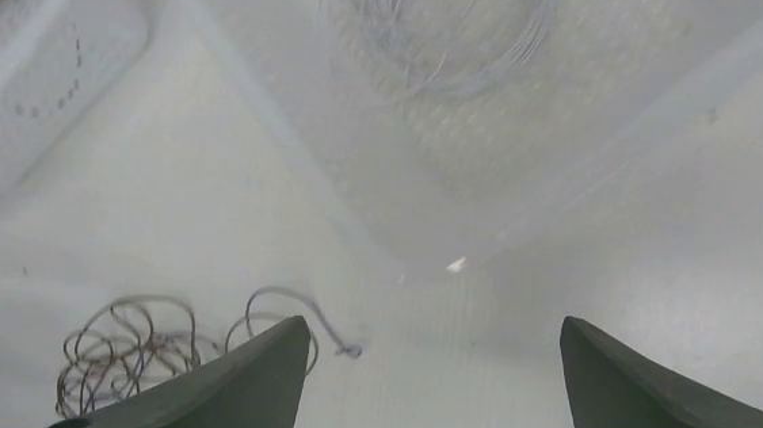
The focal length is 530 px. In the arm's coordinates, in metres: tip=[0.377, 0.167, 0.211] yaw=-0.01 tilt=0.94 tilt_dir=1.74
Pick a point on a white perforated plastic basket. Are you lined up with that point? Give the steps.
White perforated plastic basket: pixel (447, 182)
Where the gripper would land if lowered vertically: (511, 305)
Offset right in the picture ≈ -0.040 m
Offset up in the picture ≈ 0.082 m
Picture right, in the arm's axes = (cos(yaw), sin(yaw)) = (cos(-0.01), sin(-0.01)) = (1.000, -0.010)
Picture up, in the arm's axes = (-sin(yaw), cos(yaw)) = (0.010, 1.000)
Move = offset right × picture right + offset up × picture up = -0.040 × (1.000, -0.010) + 0.082 × (0.010, 1.000) = (-0.039, 0.082) m
New position = tip + move = (0.377, 0.167) + (-0.039, 0.082) = (0.338, 0.249) m
Distance to move = √((-0.039)² + 0.082²) = 0.091 m
Lined up (within 0.02 m)? 0.091 ≥ 0.02, so no
